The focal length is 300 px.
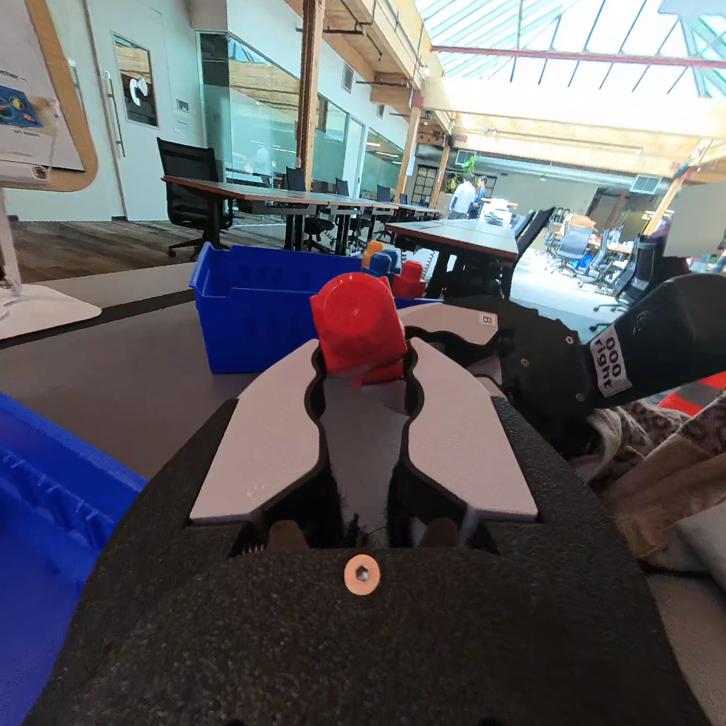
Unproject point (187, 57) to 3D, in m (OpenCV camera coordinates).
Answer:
(-2.456, -4.270, 4.260)

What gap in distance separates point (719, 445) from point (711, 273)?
0.455 ft

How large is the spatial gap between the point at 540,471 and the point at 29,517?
0.713ft

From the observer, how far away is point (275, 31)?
463.1cm

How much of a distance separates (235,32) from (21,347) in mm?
5975

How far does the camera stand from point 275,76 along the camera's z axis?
492.4 centimetres

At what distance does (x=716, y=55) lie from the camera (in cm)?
372.1

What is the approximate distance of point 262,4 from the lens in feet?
14.115

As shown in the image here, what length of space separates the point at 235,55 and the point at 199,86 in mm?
715

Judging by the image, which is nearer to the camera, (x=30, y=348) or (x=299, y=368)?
(x=299, y=368)

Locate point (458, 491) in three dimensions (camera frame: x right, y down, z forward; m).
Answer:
(0.021, 0.028, 0.066)

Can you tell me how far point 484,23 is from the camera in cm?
450.5

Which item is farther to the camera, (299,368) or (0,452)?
(0,452)

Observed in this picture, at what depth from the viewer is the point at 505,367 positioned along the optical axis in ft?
0.673

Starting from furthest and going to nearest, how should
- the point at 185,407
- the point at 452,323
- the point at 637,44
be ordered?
the point at 637,44
the point at 185,407
the point at 452,323

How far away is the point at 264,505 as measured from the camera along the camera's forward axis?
0.064 m

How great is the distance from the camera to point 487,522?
0.200ft

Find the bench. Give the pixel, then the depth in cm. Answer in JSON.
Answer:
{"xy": [118, 377], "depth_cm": 30.6}
